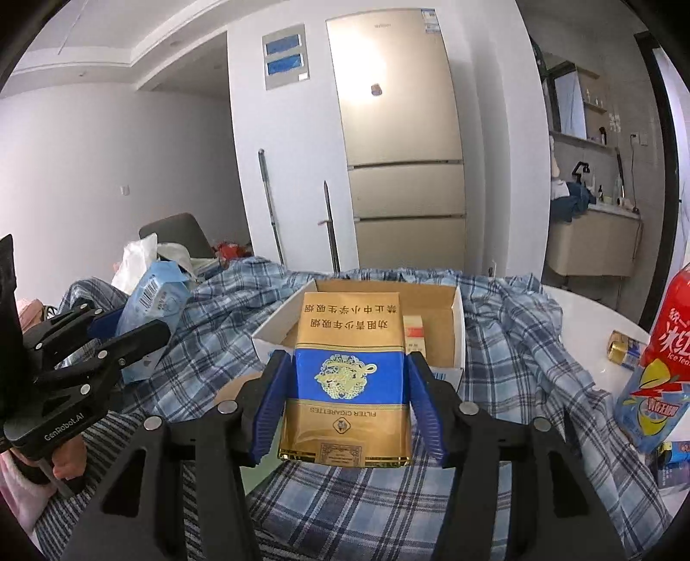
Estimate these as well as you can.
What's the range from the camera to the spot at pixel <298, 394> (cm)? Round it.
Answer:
10 cm.
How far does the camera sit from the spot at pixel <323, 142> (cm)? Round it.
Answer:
152 cm.
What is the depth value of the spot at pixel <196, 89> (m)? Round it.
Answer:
2.19 m.
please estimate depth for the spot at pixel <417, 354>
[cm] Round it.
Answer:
11 cm.
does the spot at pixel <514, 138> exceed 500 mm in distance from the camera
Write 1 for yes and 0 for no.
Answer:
1
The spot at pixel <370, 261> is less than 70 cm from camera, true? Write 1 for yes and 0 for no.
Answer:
0
